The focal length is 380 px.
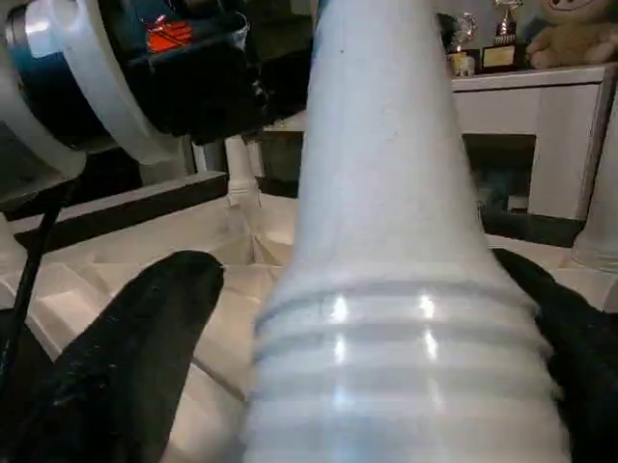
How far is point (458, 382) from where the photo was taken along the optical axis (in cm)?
5.4

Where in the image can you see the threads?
(386, 338)
